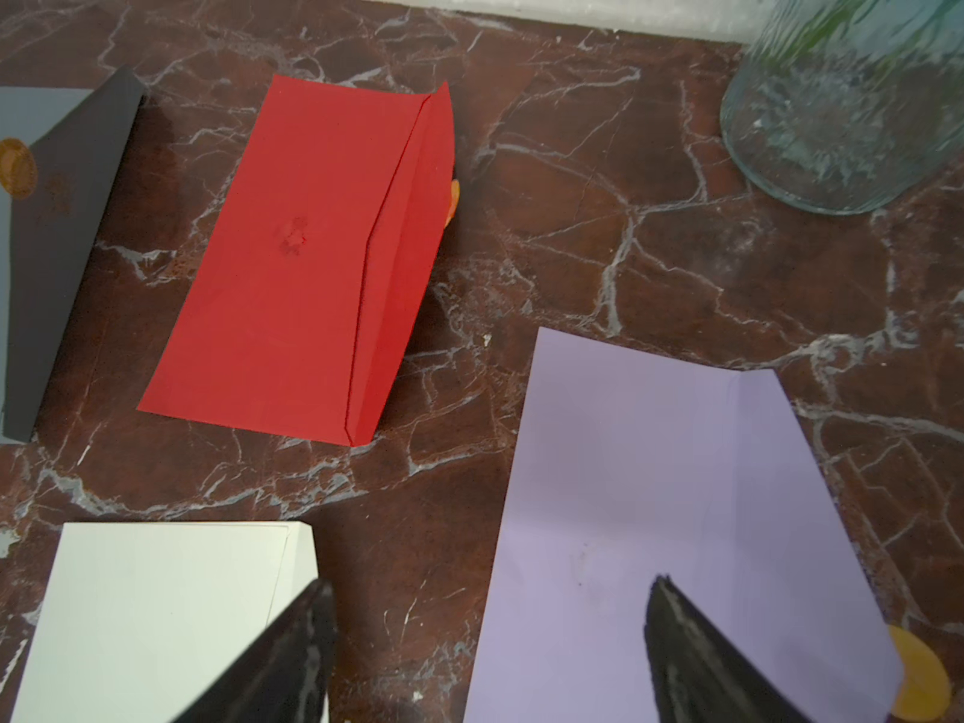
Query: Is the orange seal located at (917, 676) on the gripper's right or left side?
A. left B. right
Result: B.
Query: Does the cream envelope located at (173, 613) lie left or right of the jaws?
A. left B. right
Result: A.
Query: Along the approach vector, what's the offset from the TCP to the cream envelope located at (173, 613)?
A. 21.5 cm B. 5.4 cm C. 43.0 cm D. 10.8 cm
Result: B.
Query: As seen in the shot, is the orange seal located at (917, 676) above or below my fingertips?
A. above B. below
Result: B.
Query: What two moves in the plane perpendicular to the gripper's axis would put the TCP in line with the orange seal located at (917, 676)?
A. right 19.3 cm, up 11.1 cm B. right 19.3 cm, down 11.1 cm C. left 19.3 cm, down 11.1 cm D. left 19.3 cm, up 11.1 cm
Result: B.
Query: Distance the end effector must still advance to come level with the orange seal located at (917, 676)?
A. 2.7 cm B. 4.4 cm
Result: B.
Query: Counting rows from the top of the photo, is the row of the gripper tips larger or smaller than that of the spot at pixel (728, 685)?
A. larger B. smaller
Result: B.
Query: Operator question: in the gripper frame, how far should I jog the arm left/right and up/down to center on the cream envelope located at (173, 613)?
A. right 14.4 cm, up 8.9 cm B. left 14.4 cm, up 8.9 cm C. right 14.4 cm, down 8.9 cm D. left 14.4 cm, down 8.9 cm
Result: D.
